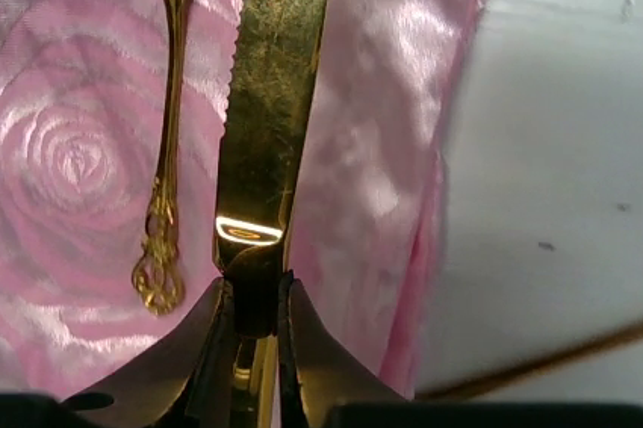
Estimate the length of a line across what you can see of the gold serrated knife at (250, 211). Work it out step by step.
Physical span: about 1.6 cm
Endpoints: (217, 207), (289, 217)
Span in pixels = sqrt((289 - 217)^2 + (217 - 207)^2) = 73 px
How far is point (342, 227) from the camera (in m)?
0.176
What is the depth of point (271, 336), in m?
0.137
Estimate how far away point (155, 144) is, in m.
0.188
